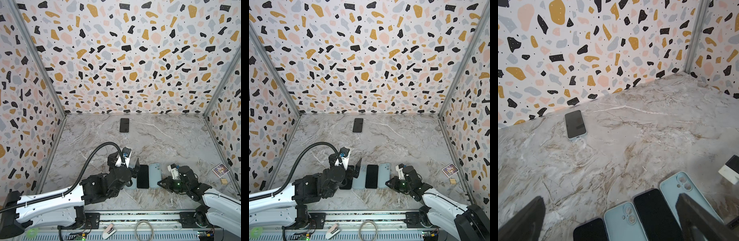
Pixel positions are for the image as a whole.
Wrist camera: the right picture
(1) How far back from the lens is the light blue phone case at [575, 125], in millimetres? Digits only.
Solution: 521
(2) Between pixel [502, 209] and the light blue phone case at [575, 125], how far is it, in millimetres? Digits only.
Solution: 310
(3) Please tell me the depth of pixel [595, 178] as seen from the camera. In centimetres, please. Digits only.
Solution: 37.3
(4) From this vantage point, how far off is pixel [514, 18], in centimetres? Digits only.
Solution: 42.7
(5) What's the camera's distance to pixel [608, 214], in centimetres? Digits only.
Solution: 30.4
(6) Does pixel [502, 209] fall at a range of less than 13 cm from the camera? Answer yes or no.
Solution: no
